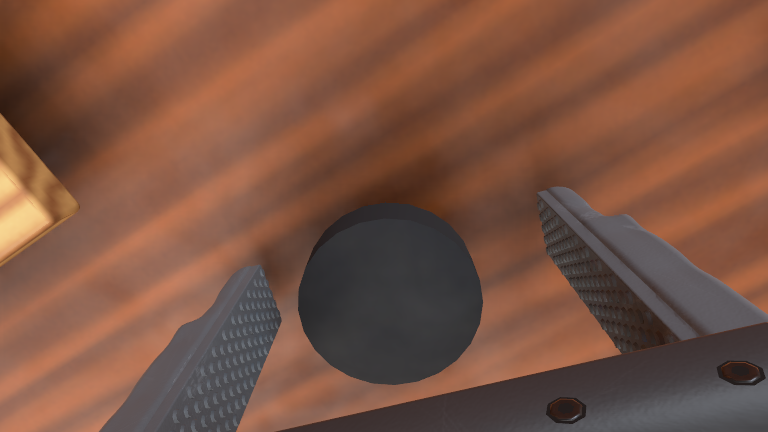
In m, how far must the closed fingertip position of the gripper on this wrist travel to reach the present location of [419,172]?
0.032

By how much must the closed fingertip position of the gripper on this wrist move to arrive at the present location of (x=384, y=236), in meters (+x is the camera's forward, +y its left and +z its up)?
(-0.037, 0.007, 0.010)

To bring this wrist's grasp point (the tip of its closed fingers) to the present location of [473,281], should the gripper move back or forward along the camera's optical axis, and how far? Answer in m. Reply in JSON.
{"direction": "back", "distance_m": 0.032}

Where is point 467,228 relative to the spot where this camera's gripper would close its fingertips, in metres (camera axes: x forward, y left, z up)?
(0.008, -0.024, 0.011)

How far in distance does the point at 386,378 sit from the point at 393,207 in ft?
0.175

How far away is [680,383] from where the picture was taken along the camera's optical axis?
0.063 meters

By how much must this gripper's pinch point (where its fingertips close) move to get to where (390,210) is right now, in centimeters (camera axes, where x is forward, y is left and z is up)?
(-2.9, 0.5, 1.7)

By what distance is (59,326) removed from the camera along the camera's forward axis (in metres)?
0.208

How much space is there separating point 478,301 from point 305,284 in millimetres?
52

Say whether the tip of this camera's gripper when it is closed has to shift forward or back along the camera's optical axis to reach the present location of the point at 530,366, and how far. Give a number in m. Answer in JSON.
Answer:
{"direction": "forward", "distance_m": 0.025}

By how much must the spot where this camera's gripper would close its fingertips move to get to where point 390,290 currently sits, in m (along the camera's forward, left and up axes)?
(-0.035, 0.005, -0.006)

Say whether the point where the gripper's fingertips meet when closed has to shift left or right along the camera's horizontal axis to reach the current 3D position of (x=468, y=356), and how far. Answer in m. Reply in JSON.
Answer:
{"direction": "right", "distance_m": 0.027}

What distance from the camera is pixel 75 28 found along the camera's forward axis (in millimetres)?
173

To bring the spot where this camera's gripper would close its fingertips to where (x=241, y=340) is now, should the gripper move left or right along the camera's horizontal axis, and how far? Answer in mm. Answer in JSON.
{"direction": "left", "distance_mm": 49}

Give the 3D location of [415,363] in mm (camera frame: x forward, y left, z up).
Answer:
(158, -10, -45)

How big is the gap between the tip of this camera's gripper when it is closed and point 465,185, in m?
0.035

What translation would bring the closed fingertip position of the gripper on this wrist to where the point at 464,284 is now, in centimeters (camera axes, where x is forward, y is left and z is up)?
(-3.3, -1.7, -0.5)

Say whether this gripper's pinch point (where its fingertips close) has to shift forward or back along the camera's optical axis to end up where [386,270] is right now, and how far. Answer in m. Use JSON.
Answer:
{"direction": "back", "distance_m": 0.037}

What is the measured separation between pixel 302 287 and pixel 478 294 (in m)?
0.052

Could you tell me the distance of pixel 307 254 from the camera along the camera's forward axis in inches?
7.75
